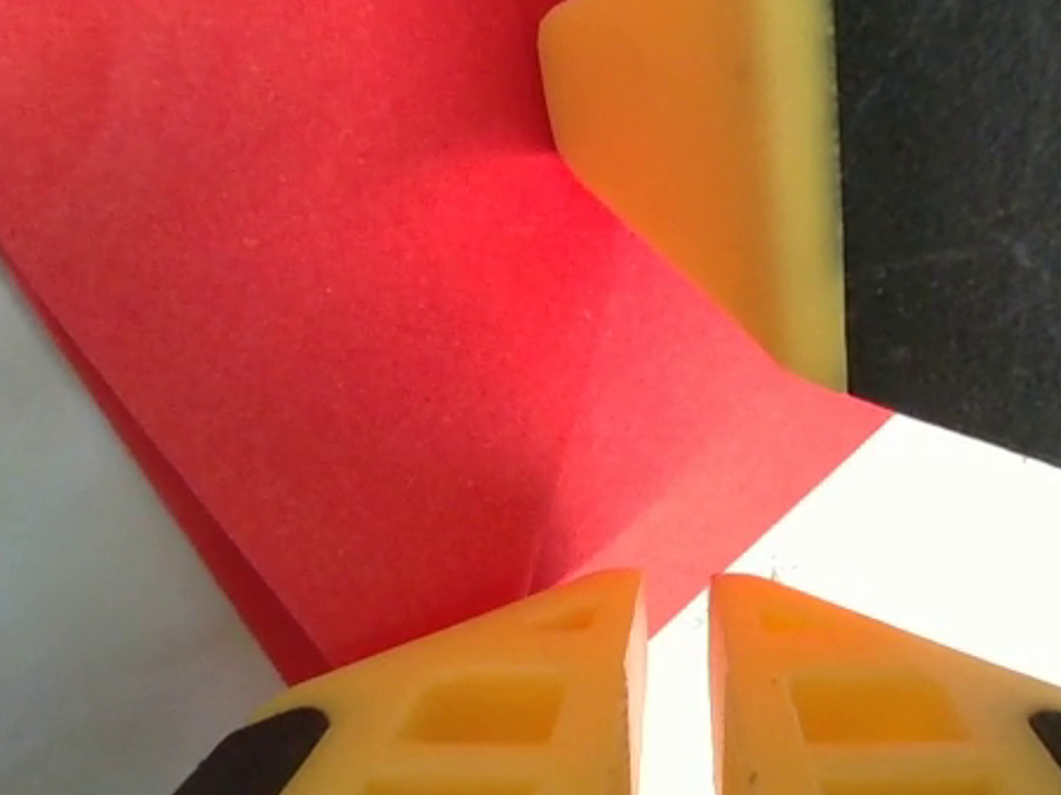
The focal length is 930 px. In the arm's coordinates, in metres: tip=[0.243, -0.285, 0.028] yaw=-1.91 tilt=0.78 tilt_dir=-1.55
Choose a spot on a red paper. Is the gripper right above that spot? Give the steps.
Red paper: at (241, 111)
Spot straight below the gripper: (585, 559)
Offset right in the picture ≈ -0.033 m
Offset up in the picture ≈ 0.050 m
Picture right, in the arm's axes = (cos(yaw), sin(yaw)) = (cos(-1.91), sin(-1.91)) = (-0.333, -0.943)
Picture up, in the arm's axes = (-sin(yaw), cos(yaw)) = (0.943, -0.333)
Move = offset right * picture right + offset up * picture up = -0.033 * (-0.333, -0.943) + 0.050 * (0.943, -0.333) = (0.058, 0.014) m
Target = tip + move = (0.243, -0.285) + (0.058, 0.014) = (0.301, -0.271) m
Distance to move = sqrt(0.058^2 + 0.014^2) = 0.060 m
Lined up (within 0.02 m)? 0.060 >= 0.02, so no
